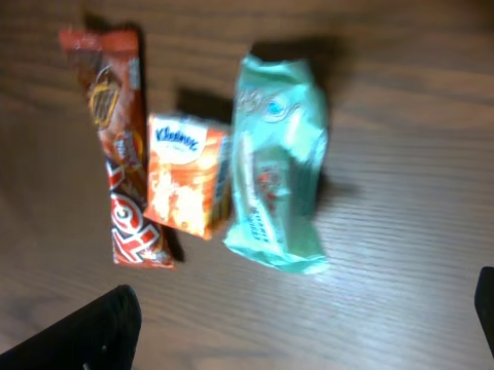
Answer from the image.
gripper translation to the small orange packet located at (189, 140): 64 mm left, then 13 mm up, then 118 mm forward.
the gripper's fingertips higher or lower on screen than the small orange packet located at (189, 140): Lower.
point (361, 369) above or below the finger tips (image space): Below.
